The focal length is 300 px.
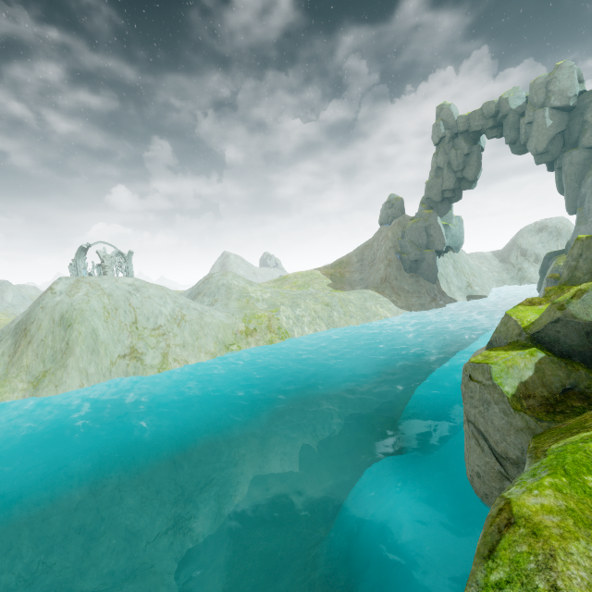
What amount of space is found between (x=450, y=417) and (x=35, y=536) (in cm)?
2316

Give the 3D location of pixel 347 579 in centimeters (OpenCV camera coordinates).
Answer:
(189, 1045, 1091)

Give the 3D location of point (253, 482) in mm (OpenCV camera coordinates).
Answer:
(-2737, 12121, 19250)

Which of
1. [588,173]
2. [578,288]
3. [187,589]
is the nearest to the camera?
[578,288]

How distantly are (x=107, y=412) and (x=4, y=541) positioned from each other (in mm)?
8640

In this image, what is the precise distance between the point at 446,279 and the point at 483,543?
4984 centimetres

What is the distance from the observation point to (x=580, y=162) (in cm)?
3384

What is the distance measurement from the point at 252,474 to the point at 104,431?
1064 centimetres

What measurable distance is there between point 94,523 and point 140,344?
507 inches

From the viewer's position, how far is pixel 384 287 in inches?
1767

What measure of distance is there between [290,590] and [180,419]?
42.9 feet

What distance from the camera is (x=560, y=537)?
3.03 metres

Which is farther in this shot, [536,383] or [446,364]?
[446,364]

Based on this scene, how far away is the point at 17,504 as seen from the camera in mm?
16344

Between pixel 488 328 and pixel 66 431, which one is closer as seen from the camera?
pixel 66 431

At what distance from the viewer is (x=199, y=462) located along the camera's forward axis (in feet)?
67.8

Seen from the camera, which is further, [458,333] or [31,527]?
[458,333]

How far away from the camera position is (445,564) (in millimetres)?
8156

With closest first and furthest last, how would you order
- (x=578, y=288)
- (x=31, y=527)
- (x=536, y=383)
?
(x=536, y=383), (x=578, y=288), (x=31, y=527)

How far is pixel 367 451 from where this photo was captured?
24.6 m

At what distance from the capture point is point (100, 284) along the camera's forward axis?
27.4 metres

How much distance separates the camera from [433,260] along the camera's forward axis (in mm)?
44906

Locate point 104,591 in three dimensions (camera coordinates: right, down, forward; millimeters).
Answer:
(-8661, 13401, 13422)
